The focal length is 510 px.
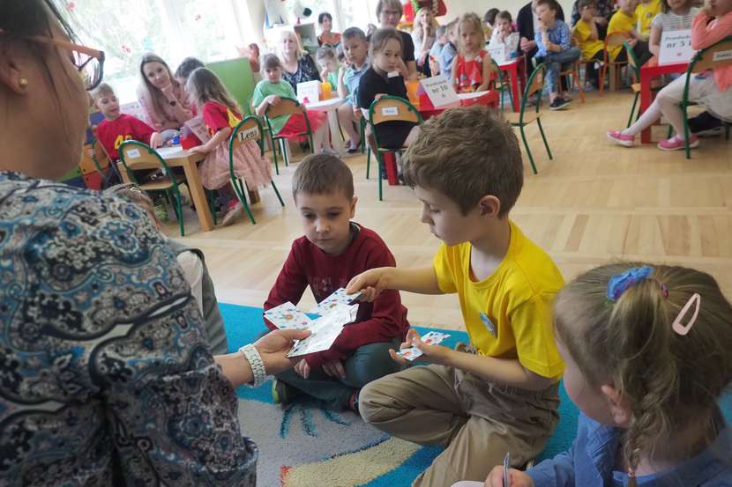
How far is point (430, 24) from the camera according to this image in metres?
6.91

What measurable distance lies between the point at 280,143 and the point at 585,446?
5.85 meters

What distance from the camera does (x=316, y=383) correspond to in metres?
1.98

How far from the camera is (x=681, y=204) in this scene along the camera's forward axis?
10.5 feet

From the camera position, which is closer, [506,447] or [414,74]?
[506,447]

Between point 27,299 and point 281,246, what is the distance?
324 centimetres

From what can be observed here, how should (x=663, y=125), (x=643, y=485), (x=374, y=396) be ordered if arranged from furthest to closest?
(x=663, y=125)
(x=374, y=396)
(x=643, y=485)

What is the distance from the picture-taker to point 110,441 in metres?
0.64

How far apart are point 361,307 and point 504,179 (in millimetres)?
928

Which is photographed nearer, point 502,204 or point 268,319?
point 502,204

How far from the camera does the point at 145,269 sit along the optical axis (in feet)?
1.92

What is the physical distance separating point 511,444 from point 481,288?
1.46 ft

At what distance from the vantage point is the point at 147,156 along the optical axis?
4059 mm

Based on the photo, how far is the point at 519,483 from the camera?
1.10 m

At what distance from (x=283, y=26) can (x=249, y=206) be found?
454 cm

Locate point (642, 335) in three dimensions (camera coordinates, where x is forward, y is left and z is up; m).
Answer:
(0.76, -0.41, -0.14)

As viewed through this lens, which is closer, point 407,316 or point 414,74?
point 407,316

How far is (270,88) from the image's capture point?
6184 mm

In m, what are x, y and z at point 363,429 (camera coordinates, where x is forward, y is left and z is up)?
(1.85, 0.01, -0.67)

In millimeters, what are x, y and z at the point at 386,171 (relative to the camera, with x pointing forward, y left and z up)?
(4895, -199, 694)

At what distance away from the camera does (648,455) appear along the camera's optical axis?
868mm

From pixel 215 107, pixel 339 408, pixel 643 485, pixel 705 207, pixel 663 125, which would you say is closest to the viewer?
pixel 643 485

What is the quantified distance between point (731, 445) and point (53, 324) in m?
0.99
